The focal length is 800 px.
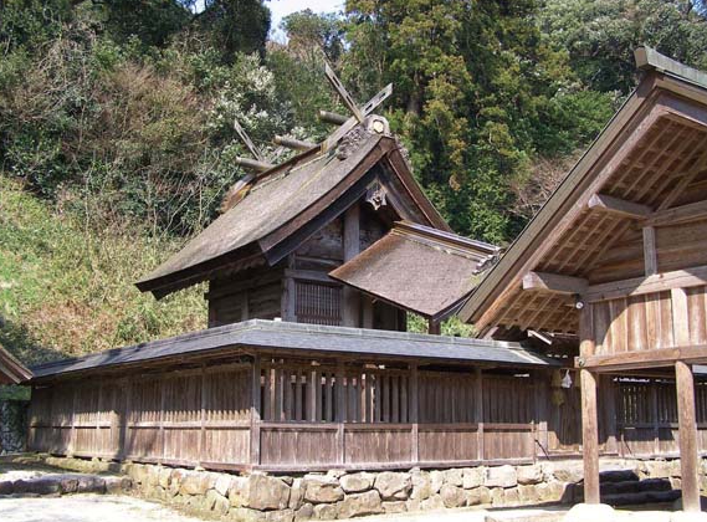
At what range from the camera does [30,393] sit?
2385 centimetres

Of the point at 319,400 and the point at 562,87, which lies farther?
the point at 562,87

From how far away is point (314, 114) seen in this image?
42185mm

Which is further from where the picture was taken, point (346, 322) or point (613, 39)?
point (613, 39)

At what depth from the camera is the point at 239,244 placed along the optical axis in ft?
56.9

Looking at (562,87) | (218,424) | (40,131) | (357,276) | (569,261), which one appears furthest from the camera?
(562,87)

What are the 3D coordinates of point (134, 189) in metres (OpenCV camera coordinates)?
(-8.99, -2.94, 32.92)

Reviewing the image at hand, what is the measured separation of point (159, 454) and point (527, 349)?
7219 millimetres

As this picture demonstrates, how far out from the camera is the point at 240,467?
12443 mm

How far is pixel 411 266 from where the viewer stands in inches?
691

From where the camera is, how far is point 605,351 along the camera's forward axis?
10804 millimetres

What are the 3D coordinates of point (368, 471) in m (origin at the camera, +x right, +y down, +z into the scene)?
(0.25, 3.54, 13.40)

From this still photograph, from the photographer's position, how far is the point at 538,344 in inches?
610

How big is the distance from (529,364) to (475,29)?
87.7 ft

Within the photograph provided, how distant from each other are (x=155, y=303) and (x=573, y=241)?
20237 millimetres

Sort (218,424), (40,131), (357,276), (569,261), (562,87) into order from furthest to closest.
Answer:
(562,87) → (40,131) → (357,276) → (218,424) → (569,261)

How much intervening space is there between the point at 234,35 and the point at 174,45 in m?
3.24

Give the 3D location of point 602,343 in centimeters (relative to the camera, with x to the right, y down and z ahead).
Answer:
(338, 113, 1088)

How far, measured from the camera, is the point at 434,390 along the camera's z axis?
14473 millimetres

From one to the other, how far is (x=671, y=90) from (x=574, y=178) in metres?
1.65

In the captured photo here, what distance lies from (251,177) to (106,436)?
1017 centimetres

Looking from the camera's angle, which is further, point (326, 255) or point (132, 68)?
point (132, 68)

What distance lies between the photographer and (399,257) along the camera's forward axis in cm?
1806
